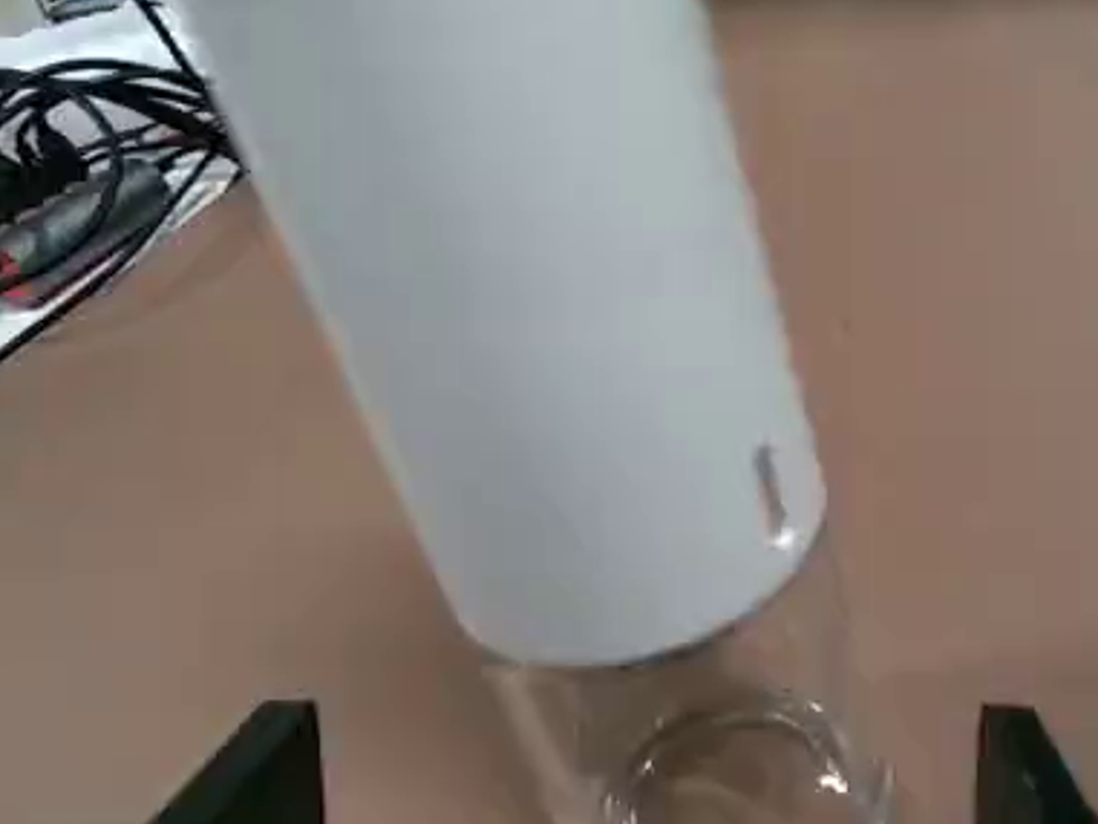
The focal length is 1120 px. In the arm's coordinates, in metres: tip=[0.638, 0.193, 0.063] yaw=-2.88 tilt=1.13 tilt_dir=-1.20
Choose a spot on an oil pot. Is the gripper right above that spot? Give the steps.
Oil pot: pixel (572, 283)
Going straight down, the gripper lands at: (657, 721)
Error right in the image ≈ 0.007 m (measured in the arm's xy plane; from this camera angle, the point appears left of the landing spot)
Error up in the image ≈ 0.008 m
Image right, in the arm's axes = (cos(yaw), sin(yaw)) = (cos(-2.88), sin(-2.88)) = (-0.966, -0.259)
Image up, in the arm's axes = (-sin(yaw), cos(yaw)) = (0.259, -0.966)
Move = error right × image right + error up × image up = 0.007 × (-0.966, -0.259) + 0.008 × (0.259, -0.966) = (-0.005, -0.010) m
Target = tip + move = (0.638, 0.193) + (-0.005, -0.010) = (0.633, 0.183) m
Length of the move = √((-0.005)² + (-0.010)²) = 0.011 m
Lined up (within 0.02 m)? 0.011 < 0.02, so yes
